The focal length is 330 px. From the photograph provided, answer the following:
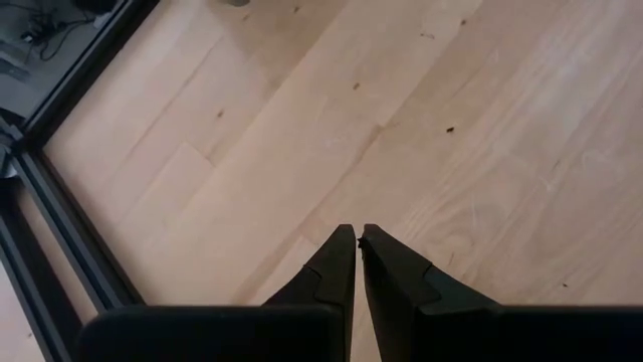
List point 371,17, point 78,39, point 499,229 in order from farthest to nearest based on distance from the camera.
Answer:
1. point 78,39
2. point 371,17
3. point 499,229

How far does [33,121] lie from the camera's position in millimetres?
337

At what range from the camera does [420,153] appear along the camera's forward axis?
0.683 feet

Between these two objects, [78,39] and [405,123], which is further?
[78,39]

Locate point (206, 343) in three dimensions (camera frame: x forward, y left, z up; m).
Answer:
(0.035, 0.013, -0.017)

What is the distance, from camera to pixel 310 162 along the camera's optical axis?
233mm

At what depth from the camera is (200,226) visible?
25.0 centimetres

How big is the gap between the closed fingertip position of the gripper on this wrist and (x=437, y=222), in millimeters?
101

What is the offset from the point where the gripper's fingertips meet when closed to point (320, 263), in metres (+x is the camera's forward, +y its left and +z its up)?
(-0.036, 0.011, 0.001)

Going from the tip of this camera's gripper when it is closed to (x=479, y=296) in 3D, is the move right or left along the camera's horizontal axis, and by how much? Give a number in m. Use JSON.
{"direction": "right", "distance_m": 0.019}

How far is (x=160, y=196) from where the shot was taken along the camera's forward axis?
0.273 meters

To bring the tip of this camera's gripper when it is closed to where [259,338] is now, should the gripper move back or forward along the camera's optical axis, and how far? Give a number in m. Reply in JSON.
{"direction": "back", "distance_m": 0.075}

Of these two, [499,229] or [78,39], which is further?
[78,39]

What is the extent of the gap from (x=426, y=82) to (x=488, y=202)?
3.53 inches

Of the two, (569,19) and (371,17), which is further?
(371,17)

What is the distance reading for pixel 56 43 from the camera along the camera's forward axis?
2.057 meters

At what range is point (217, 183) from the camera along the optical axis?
256 mm

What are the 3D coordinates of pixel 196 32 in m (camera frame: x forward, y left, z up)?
(0.318, 0.126, 0.149)

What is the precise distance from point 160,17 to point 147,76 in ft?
0.242

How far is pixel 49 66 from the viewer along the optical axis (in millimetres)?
2006

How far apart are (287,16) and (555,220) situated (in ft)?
0.825

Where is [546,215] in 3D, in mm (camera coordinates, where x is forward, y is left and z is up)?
(175, -121, -17)

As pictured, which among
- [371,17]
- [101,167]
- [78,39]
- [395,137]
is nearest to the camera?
[395,137]

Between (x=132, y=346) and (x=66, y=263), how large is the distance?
320 millimetres

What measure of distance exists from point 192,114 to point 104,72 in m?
0.151

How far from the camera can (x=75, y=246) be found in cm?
26.1

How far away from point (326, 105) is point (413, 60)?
2.72 inches
